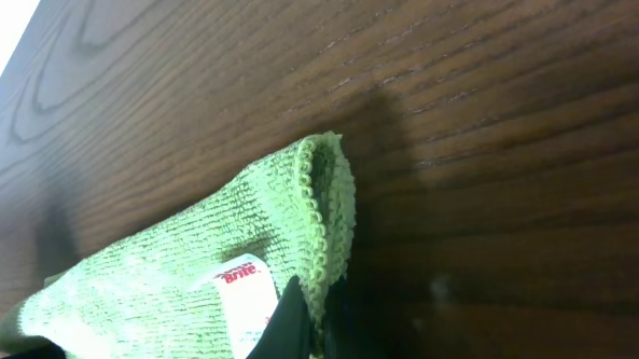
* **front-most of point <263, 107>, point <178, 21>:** point <263, 107>
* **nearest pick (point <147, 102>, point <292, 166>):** point <292, 166>
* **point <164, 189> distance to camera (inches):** 6
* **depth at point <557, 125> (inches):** 3
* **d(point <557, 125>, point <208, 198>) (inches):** 4
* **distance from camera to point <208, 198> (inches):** 5
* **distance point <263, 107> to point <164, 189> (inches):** 3
